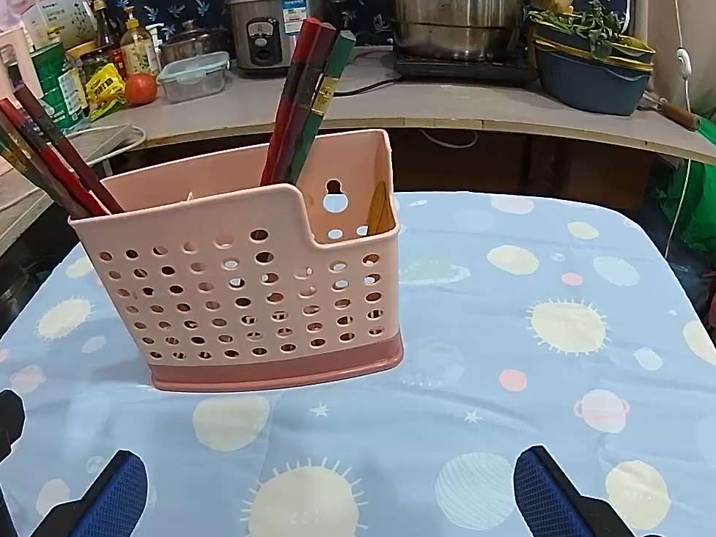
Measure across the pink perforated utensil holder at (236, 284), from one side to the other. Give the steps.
Physical size: about 15.8 cm
Edge pixels: (225, 151), (261, 388)
Apparent size = sqrt((261 - 225)^2 + (388 - 151)^2) = 240 px
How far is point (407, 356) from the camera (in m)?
0.313
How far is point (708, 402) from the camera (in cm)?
24.6
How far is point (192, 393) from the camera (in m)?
0.309
